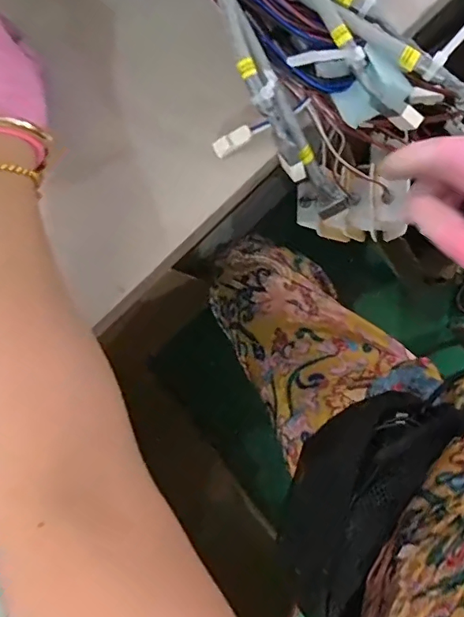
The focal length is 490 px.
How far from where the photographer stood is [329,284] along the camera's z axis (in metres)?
0.860

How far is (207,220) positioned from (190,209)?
1.4 cm

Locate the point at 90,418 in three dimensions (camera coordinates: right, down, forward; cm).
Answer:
(-7.2, 5.5, 29.7)

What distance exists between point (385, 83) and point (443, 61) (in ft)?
0.128

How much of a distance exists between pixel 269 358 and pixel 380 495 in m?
0.228

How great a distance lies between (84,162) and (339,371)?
14.12 inches

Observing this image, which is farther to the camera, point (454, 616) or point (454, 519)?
point (454, 519)

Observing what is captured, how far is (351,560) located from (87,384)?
0.268m

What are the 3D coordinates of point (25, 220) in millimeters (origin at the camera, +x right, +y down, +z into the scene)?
(-121, -59, 320)

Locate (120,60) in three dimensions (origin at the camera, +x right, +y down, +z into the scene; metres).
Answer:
(-0.082, -0.193, 0.367)

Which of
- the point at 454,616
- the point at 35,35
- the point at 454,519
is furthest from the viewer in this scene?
the point at 35,35

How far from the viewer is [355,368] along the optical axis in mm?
573

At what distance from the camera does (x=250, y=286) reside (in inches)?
25.62

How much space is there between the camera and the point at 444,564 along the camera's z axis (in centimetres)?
23.0

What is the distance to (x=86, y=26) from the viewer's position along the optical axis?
377 mm

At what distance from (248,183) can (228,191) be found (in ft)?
0.050

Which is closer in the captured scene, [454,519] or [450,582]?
[450,582]

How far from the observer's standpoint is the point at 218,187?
34.7cm

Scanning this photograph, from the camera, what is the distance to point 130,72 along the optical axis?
1.195ft

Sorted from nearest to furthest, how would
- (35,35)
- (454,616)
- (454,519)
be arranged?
(454,616)
(454,519)
(35,35)

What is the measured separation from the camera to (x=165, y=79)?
0.357 meters

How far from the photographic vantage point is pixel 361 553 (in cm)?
41.4
